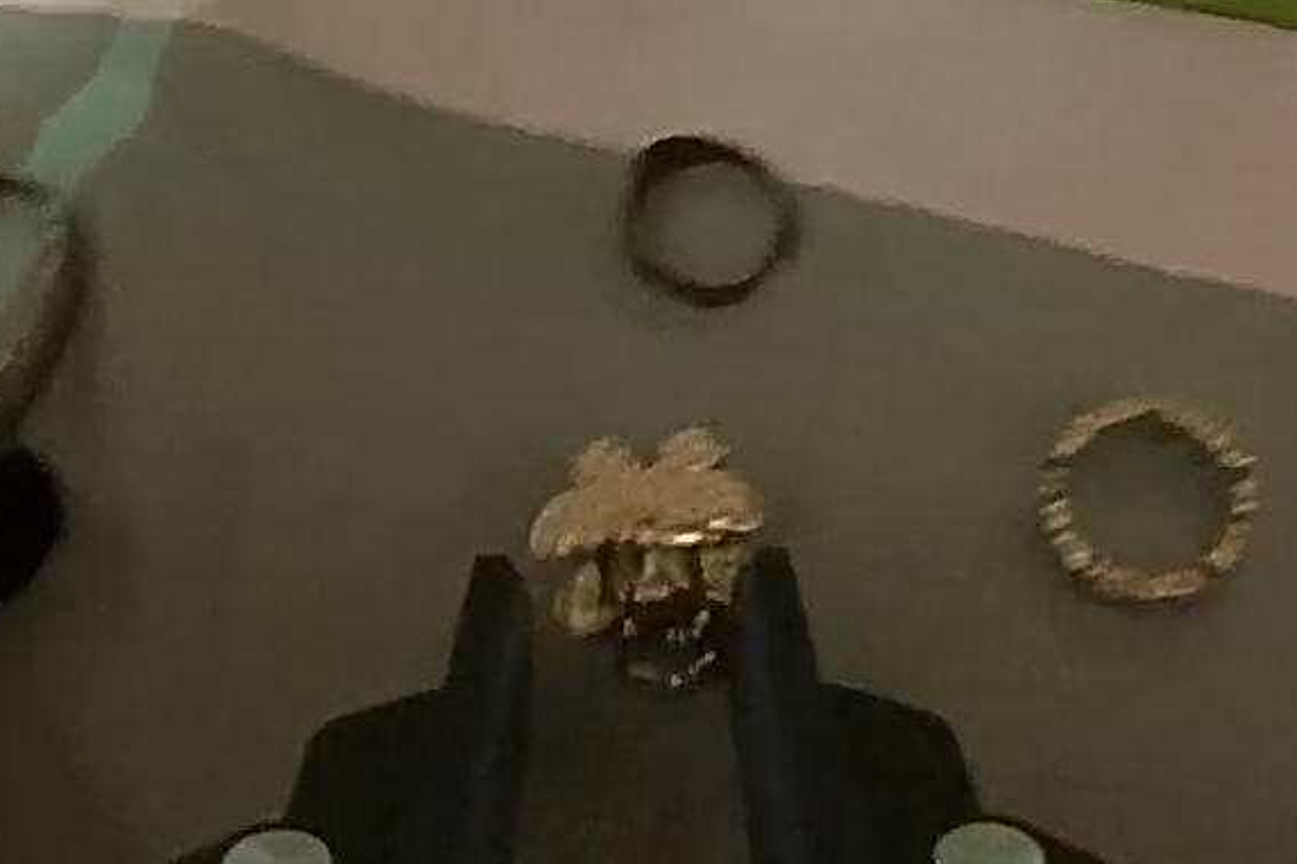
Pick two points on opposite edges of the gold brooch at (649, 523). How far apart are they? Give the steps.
True span ≈ 2.2 cm
Opposite edges: (610, 638), (681, 432)
Span in pixels = √((681 - 610)² + (638 - 432)²) = 218 px
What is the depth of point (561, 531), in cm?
13.1
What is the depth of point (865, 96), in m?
0.170
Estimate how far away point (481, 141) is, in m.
0.176
